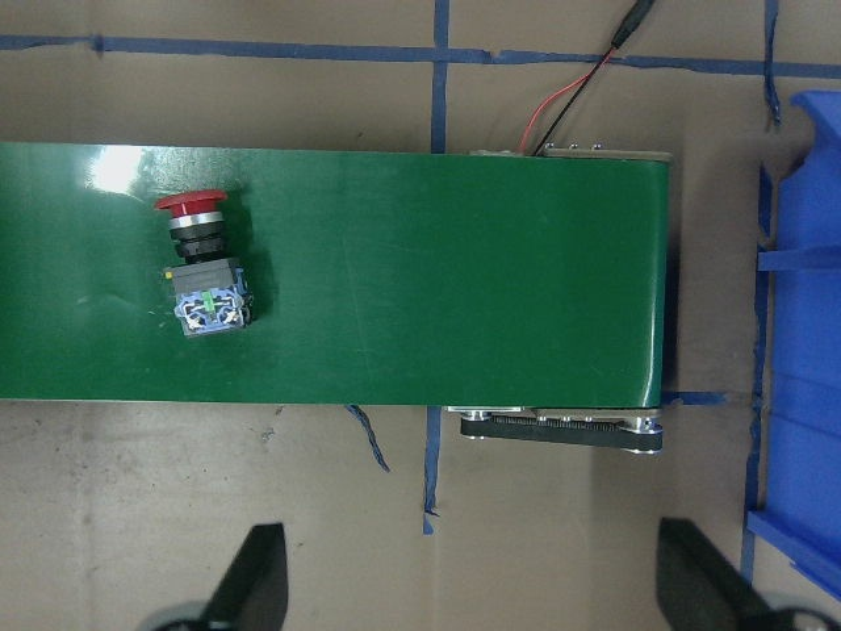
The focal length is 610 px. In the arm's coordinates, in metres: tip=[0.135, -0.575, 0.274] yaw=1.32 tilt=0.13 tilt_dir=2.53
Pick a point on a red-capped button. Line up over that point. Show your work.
Red-capped button: at (193, 203)
Where the gripper would land: (425, 399)
Gap right in the image ≈ -0.129 m
Gap up in the image ≈ 0.126 m
Image right, in the arm's axes = (cos(yaw), sin(yaw)) = (cos(1.32), sin(1.32)) = (0.248, 0.969)
Image up, in the arm's axes = (-sin(yaw), cos(yaw)) = (-0.969, 0.248)
Move = gap right * image right + gap up * image up = -0.129 * (0.248, 0.969) + 0.126 * (-0.969, 0.248) = (-0.154, -0.094) m
Goal = tip + move = (0.135, -0.575) + (-0.154, -0.094) = (-0.019, -0.669) m
Length of the move = sqrt((-0.154)^2 + (-0.094)^2) = 0.180 m
Lined up before moving (within 0.02 m)? 0.180 >= 0.02, so no
